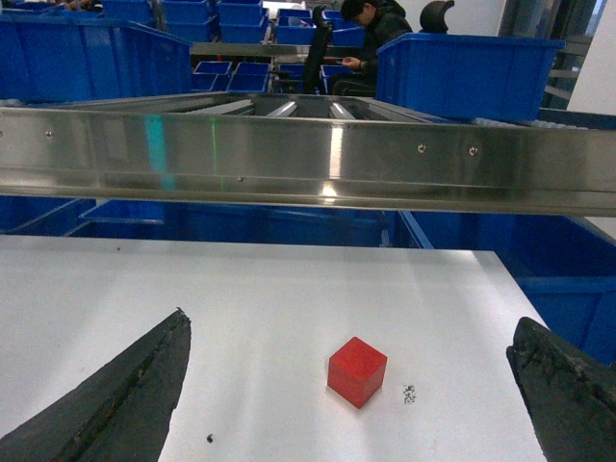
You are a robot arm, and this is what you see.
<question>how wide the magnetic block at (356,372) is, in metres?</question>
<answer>Approximately 0.050 m.</answer>
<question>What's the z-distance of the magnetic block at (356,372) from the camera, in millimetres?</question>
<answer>It's roughly 308 mm from the lens.</answer>
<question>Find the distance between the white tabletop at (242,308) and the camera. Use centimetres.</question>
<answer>Its depth is about 42.5 cm.</answer>
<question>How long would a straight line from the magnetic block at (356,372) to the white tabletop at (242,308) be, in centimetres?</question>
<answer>roughly 16.6 cm</answer>
